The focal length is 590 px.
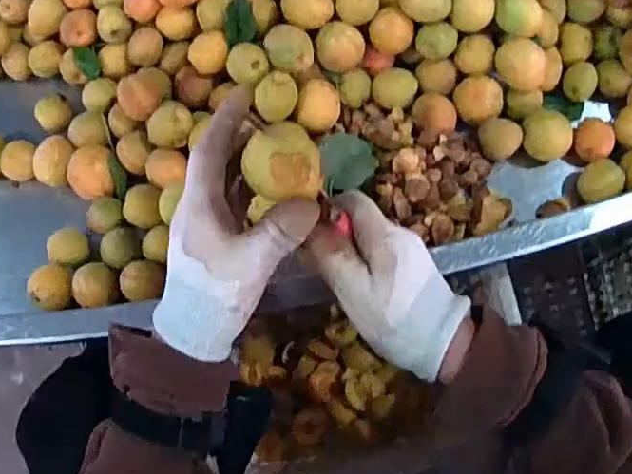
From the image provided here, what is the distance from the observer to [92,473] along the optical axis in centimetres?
34.6

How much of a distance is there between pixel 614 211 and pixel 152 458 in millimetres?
414

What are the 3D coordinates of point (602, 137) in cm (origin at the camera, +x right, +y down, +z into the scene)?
(27.3, -8.4, 50.5)

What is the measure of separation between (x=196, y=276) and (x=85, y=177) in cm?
24.3

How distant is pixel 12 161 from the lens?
0.534m

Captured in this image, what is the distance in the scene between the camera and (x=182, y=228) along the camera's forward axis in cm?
34.2

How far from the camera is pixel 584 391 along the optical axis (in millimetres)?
344

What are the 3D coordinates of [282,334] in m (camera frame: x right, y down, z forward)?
(-0.048, 0.146, 0.862)

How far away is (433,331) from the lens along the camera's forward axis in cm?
34.1

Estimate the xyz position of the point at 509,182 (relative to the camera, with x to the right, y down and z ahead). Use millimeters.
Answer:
(184, -47, 536)

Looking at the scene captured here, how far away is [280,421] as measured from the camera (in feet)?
2.505

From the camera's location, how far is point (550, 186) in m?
0.530

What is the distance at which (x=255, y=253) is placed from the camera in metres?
0.338

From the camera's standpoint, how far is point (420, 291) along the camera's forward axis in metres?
0.348

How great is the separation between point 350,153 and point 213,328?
22.8 cm
